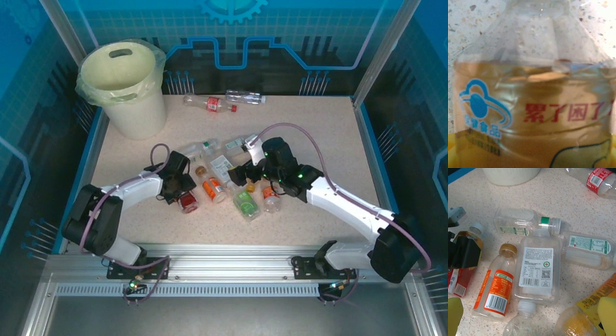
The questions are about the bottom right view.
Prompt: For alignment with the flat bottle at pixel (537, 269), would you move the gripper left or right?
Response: right

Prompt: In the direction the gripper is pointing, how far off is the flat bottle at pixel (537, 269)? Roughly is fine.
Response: roughly 15 centimetres

